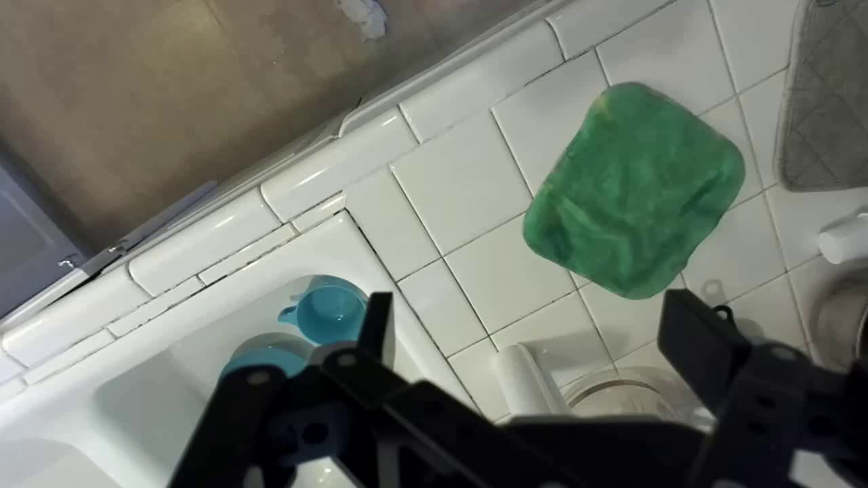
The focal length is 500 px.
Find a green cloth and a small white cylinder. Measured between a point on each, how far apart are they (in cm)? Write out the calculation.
Green cloth: at (637, 194), depth: about 51.3 cm
Small white cylinder: at (842, 242), depth: about 54.1 cm
Difference across the image: about 23.9 cm
Depth difference = 54.1 - 51.3 = 2.8 cm
Total distance = sqrt(difference across the image^2 + depth difference^2) = sqrt(23.9^2 + 2.8^2) = 24.1 cm
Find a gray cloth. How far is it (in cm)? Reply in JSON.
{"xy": [821, 153], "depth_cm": 51.0}
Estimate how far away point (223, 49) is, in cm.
132.4
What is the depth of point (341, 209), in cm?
50.0
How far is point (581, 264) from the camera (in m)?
0.538
